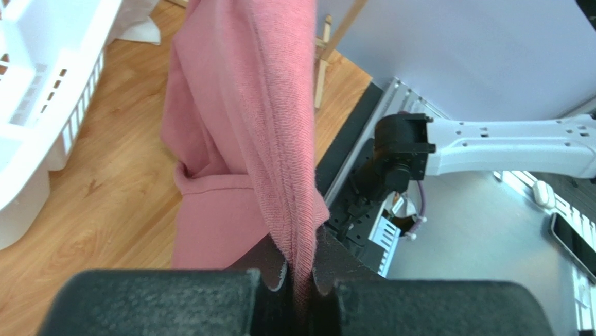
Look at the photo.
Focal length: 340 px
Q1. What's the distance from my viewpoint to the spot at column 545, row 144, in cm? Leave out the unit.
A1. 37.9

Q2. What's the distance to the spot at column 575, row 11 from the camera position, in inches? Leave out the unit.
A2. 20.2

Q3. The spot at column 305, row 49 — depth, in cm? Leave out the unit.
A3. 10.0

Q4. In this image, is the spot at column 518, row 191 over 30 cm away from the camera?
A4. Yep

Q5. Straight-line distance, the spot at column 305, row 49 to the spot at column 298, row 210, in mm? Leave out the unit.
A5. 48

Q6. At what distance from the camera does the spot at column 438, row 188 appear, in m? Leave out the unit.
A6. 0.607

